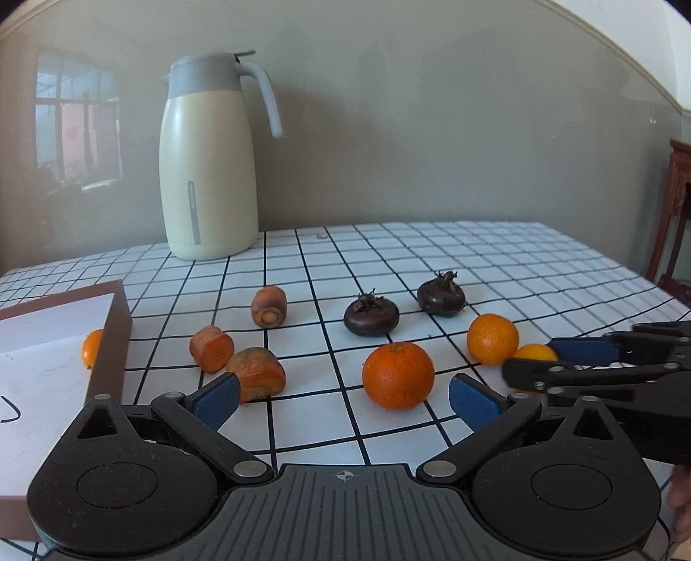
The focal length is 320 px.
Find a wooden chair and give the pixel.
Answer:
(676,185)

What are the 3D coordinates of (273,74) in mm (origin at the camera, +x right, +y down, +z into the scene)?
(-112, -348, 406)

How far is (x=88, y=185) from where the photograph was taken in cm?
40.0

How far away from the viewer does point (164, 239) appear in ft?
1.575

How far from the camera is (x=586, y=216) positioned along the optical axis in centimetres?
65.7

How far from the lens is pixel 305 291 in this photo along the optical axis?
31.8 centimetres

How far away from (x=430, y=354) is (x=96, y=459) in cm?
21.8

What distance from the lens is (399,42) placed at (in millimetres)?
414

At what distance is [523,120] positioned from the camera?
51.6 centimetres

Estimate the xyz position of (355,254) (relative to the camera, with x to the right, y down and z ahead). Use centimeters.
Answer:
(1.3, -5.5, 40.6)

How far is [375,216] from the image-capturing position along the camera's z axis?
1.801 feet

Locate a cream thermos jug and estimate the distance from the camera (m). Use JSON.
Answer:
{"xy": [207, 172], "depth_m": 0.337}

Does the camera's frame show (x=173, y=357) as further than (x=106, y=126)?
No

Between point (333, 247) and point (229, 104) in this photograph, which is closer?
point (229, 104)

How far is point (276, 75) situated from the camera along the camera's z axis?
408 millimetres

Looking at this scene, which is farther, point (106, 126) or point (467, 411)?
point (106, 126)

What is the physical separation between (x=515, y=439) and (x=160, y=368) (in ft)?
0.751

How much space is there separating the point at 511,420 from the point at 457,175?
0.561 metres

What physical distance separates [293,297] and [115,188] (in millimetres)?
399

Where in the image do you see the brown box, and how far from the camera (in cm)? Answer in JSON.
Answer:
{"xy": [112, 340], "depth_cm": 18.5}
